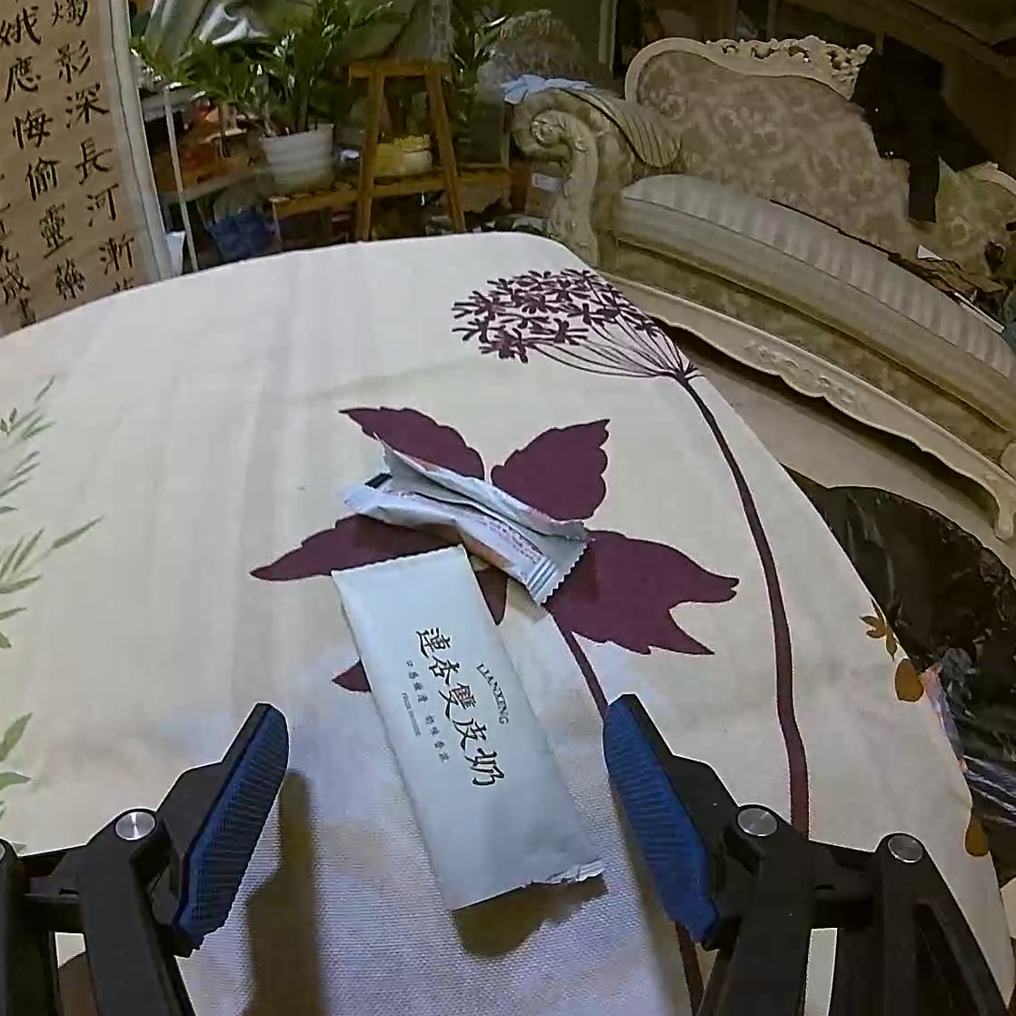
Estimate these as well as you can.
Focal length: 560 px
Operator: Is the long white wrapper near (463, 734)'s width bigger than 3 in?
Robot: No
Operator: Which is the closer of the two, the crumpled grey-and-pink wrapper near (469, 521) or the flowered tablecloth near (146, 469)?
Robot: Going with the crumpled grey-and-pink wrapper.
